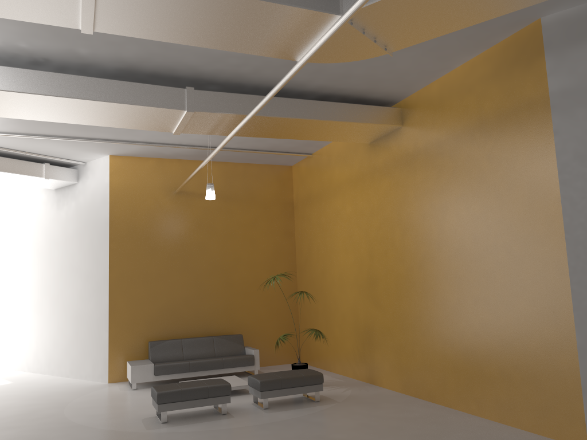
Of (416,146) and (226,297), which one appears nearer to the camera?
(416,146)

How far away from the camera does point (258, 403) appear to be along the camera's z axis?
24.6 ft

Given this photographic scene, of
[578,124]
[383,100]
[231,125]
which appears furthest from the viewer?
[383,100]

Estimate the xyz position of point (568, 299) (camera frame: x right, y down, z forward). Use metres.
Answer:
(2.81, 0.82, 5.19)

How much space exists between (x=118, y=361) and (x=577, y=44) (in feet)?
29.8

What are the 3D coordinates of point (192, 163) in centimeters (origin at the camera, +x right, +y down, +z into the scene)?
(-218, -122, 1099)

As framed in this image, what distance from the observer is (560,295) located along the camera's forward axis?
5.28 m

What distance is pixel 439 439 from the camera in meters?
5.49

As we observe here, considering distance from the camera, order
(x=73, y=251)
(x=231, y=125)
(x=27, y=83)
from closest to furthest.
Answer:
(x=27, y=83) → (x=231, y=125) → (x=73, y=251)

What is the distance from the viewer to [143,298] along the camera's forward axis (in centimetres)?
1022

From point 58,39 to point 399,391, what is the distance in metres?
6.68

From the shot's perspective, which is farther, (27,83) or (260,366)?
(260,366)

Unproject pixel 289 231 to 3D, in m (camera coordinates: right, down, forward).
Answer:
(-0.09, 0.27, 11.67)

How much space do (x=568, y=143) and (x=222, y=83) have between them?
4.32 metres

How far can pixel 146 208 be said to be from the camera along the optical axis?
10482mm

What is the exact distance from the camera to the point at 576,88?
5.28 metres

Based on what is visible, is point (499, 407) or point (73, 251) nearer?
point (499, 407)

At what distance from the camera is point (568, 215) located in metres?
5.23

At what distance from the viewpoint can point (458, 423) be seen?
6060 mm

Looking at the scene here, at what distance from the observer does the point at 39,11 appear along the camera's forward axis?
170 inches

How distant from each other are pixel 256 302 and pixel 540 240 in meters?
6.80

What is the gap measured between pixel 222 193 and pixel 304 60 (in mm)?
6753

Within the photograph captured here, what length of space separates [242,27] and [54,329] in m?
8.98
